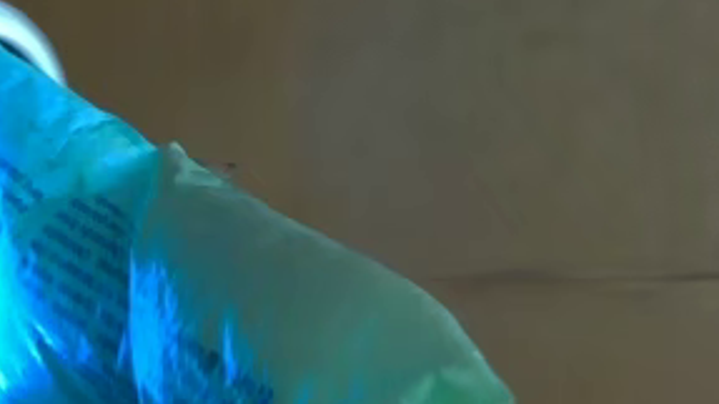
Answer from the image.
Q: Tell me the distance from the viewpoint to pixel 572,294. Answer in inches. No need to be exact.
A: Approximately 9 inches
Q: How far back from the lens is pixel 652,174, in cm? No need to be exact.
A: Approximately 23 centimetres
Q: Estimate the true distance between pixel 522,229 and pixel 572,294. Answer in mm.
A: Approximately 25 millimetres
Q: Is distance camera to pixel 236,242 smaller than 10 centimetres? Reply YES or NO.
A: YES
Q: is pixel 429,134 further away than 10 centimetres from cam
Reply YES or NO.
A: YES
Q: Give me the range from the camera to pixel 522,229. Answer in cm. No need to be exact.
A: Approximately 23 centimetres
